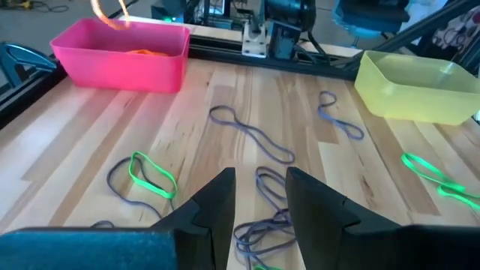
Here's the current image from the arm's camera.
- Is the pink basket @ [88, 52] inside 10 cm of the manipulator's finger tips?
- no
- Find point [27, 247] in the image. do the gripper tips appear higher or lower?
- higher
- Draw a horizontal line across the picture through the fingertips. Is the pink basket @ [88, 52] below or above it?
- above
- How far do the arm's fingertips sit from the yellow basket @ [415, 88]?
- 37.4 cm
